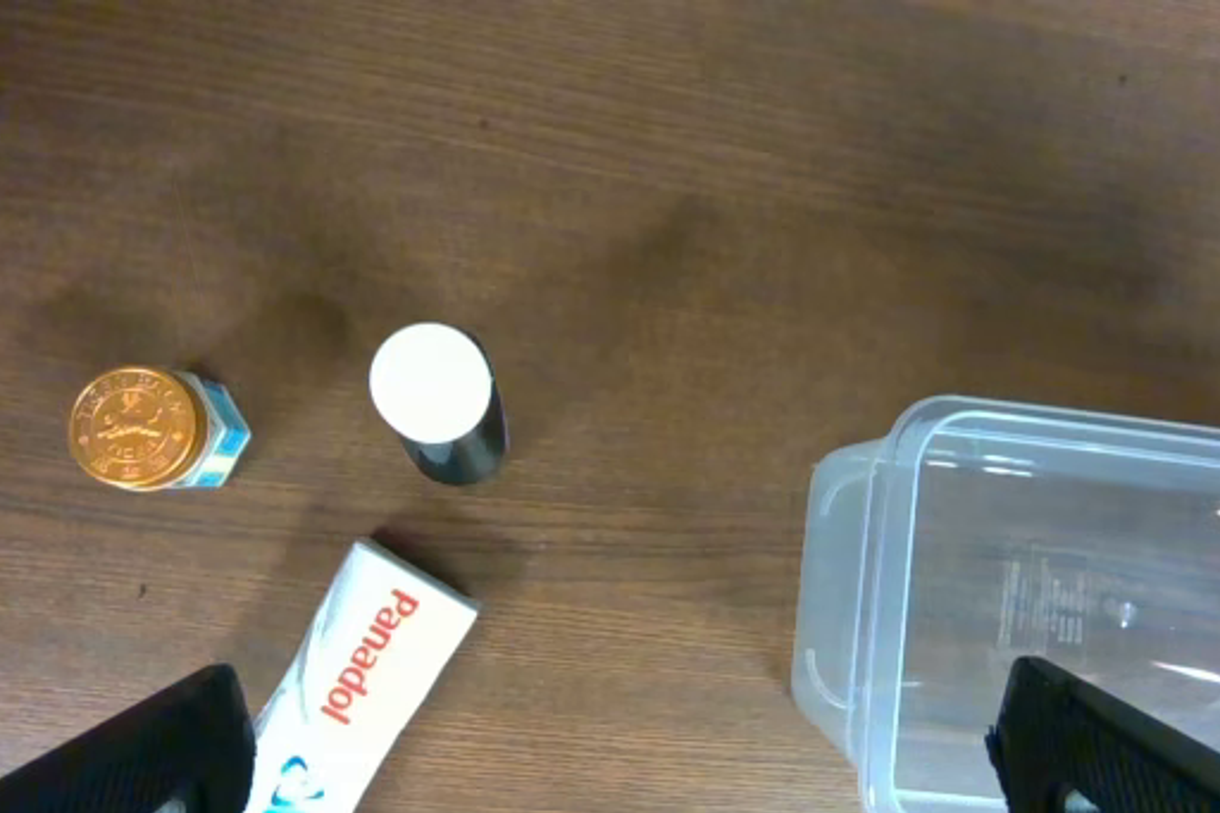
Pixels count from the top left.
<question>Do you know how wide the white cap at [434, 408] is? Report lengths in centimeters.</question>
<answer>About 3 centimetres</answer>
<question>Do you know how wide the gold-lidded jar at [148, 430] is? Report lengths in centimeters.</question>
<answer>About 4 centimetres</answer>
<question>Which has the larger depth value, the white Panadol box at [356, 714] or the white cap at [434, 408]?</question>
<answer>The white Panadol box</answer>
